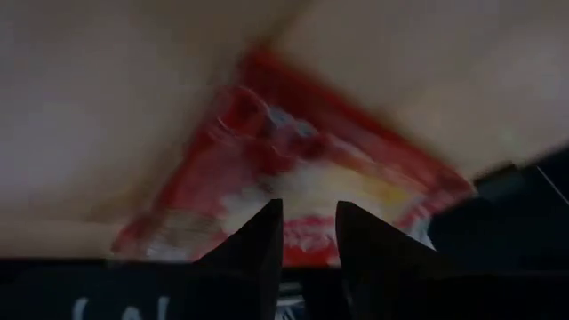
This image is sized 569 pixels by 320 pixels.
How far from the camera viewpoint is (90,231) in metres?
0.14

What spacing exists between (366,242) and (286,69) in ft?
0.19

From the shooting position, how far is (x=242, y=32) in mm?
81

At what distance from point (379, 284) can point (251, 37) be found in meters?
0.07

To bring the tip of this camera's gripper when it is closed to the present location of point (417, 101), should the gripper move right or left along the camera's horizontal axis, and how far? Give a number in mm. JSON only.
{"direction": "right", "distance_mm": 50}

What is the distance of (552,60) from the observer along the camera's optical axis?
0.450 ft

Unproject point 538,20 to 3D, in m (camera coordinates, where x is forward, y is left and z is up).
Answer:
(0.111, -0.098, 0.055)

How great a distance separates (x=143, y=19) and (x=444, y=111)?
13.8cm

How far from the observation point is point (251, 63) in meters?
0.09

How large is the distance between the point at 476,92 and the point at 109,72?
0.15 m

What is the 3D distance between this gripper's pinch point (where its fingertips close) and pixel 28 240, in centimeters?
13.3

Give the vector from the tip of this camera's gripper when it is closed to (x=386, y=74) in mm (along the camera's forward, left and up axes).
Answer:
(1, -28, 53)

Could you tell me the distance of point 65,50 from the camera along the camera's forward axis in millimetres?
73

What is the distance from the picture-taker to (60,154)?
0.10m

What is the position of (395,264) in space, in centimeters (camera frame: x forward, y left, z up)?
(6.2, -2.3, -2.2)

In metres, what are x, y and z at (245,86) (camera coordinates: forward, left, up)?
(0.092, 0.013, 0.024)

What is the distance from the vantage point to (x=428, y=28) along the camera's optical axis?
0.322ft

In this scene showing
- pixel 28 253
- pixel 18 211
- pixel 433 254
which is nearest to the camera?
pixel 433 254

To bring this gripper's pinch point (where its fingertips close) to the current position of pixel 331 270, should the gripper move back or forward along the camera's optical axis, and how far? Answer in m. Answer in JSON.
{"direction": "forward", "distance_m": 0.157}

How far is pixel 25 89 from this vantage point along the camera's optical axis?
0.259ft

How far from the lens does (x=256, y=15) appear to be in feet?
0.26

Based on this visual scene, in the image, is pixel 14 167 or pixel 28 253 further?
pixel 28 253

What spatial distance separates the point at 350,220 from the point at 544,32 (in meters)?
0.12

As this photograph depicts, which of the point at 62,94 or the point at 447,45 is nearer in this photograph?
the point at 62,94

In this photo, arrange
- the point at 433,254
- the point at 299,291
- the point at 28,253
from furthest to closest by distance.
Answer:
the point at 299,291 > the point at 28,253 > the point at 433,254

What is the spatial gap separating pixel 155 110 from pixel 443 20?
0.335 feet

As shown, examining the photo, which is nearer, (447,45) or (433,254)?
(433,254)
